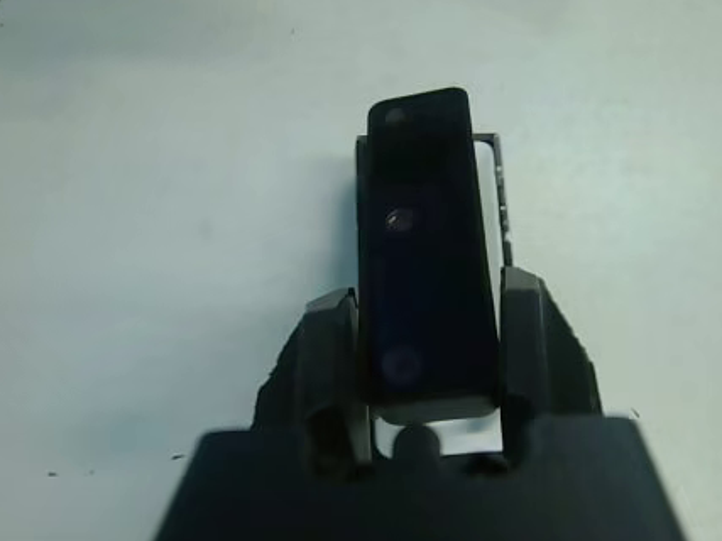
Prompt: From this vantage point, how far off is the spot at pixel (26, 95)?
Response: 0.204 metres

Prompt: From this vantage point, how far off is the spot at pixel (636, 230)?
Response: 0.176 metres

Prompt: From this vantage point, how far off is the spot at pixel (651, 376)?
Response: 0.161 metres

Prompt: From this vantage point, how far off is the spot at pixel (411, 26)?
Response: 0.206 metres

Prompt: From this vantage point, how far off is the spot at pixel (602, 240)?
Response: 0.176 metres

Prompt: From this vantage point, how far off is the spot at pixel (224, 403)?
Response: 0.167 metres

